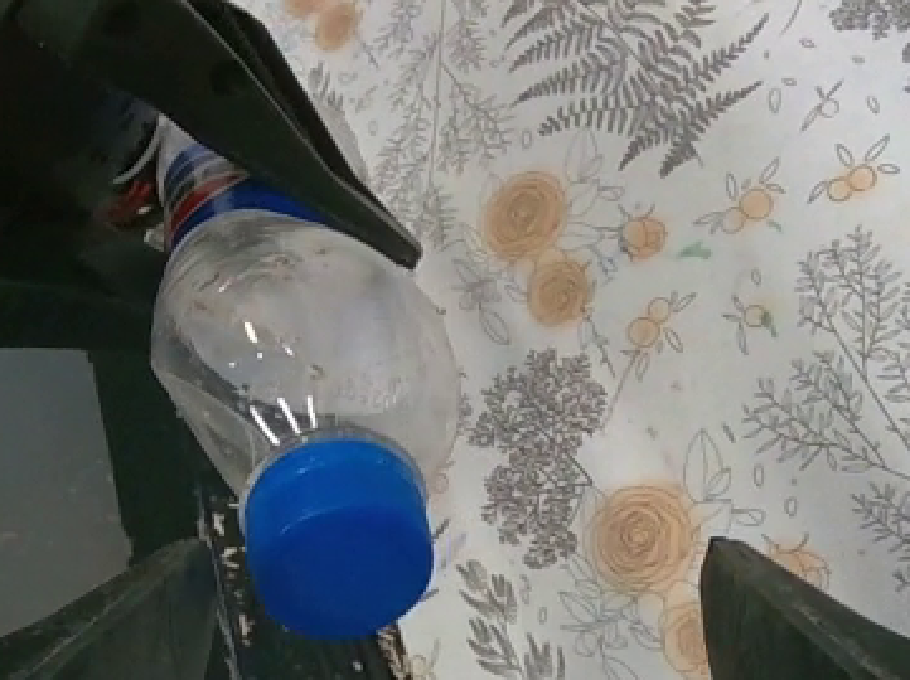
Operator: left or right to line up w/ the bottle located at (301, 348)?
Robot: left
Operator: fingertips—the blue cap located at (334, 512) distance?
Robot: approximately 21mm
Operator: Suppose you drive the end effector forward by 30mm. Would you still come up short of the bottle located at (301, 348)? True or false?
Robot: true
